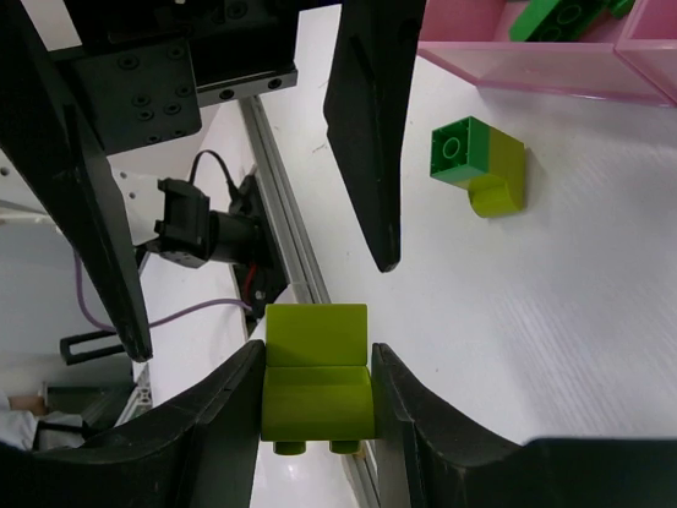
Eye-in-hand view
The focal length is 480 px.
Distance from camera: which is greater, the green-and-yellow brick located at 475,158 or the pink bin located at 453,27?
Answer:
the pink bin
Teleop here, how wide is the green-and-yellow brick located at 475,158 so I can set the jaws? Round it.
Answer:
6 centimeters
